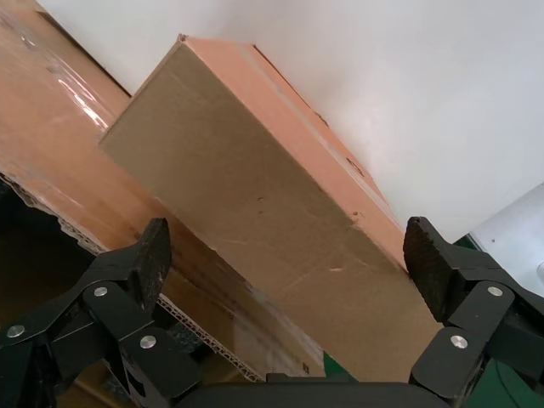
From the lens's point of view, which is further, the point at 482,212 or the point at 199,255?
the point at 482,212

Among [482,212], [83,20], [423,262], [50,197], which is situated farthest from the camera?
[482,212]

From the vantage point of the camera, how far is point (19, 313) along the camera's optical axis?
41.3 cm

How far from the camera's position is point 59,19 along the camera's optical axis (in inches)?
13.25

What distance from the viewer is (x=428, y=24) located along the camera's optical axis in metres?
0.35

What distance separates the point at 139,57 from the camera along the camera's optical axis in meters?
0.35

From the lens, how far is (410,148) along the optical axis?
0.41 meters

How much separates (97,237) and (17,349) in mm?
124

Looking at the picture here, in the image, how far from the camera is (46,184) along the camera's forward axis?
0.652 ft

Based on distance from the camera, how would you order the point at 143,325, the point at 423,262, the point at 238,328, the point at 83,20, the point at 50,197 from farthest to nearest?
the point at 83,20 > the point at 238,328 > the point at 50,197 > the point at 423,262 > the point at 143,325

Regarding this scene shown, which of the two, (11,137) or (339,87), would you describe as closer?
(11,137)

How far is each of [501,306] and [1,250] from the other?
1.670 ft

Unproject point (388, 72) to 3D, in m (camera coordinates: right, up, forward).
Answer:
(0.115, 0.130, 0.370)

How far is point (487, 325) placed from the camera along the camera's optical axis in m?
0.09

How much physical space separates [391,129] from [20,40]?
34.9 cm

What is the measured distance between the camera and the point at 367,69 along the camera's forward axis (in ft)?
1.21

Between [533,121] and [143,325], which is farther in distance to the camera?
[533,121]

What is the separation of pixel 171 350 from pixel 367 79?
1.148ft

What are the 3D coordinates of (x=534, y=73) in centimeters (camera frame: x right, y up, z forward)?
(26.1, 13.0, 37.8)

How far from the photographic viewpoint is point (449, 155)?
413mm

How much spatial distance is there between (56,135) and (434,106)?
0.35 meters

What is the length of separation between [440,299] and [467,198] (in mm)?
356

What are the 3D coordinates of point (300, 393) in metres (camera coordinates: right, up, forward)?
(0.006, -0.037, 0.072)
